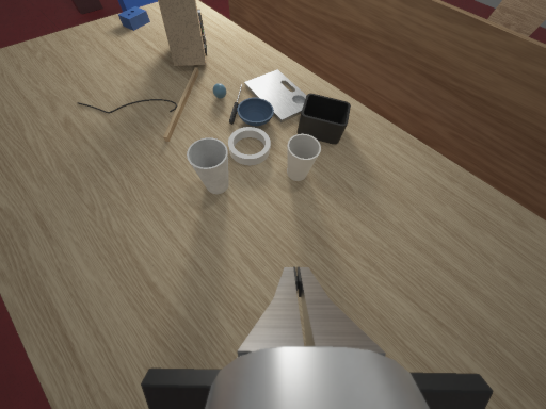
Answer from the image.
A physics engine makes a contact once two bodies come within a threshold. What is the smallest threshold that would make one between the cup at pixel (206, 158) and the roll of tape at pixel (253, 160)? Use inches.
2
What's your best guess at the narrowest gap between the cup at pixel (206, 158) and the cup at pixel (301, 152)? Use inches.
5
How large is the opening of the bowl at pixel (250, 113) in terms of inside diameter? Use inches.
3
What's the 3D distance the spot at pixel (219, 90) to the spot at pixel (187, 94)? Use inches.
4
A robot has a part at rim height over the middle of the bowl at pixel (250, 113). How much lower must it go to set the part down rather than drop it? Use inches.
1
